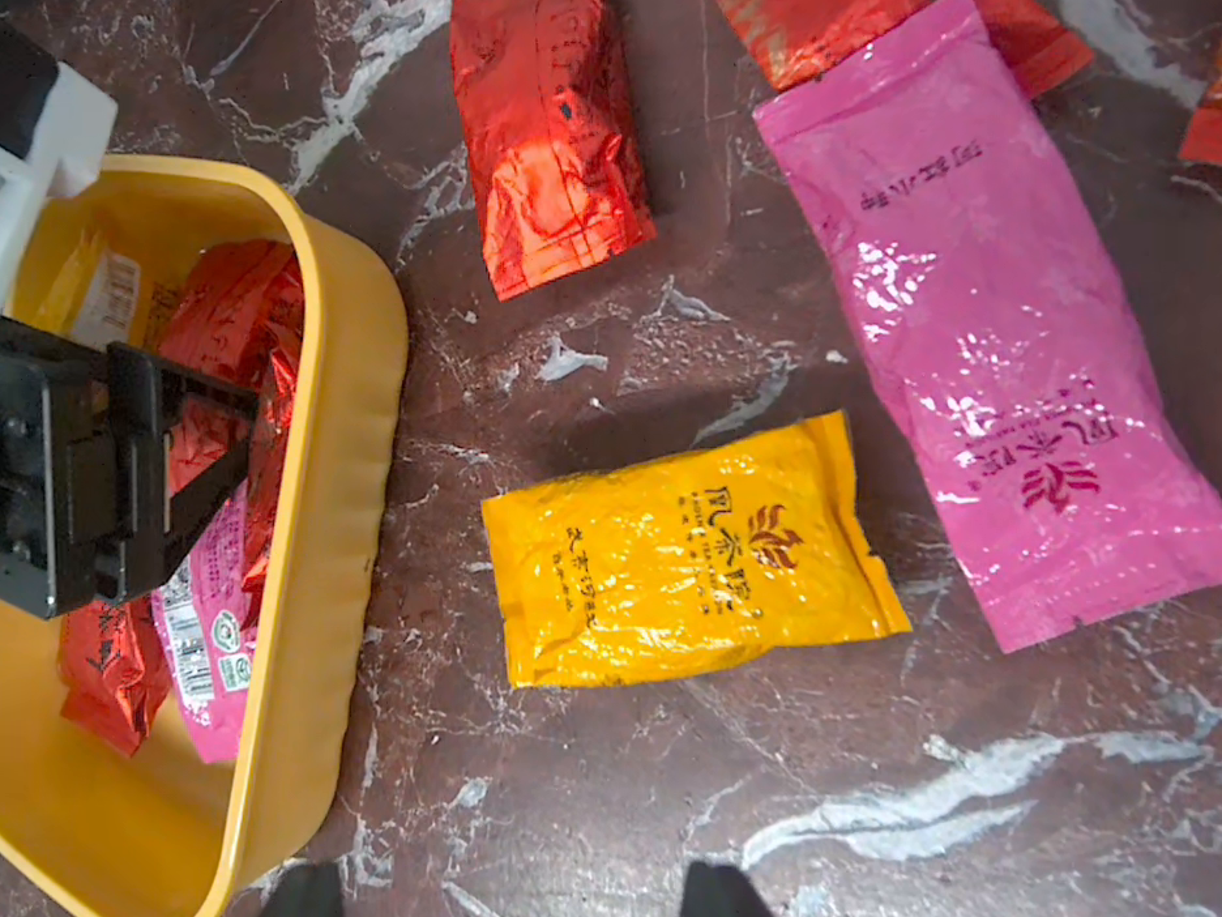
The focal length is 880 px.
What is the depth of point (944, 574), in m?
0.235
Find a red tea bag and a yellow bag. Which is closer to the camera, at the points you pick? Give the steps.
Red tea bag: at (532, 45), depth ≈ 27.5 cm
Yellow bag: at (671, 567), depth ≈ 23.6 cm
Compare the depths: 23.6 < 27.5
Closer to the camera: yellow bag
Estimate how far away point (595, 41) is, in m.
0.271
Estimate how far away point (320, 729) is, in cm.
30.5
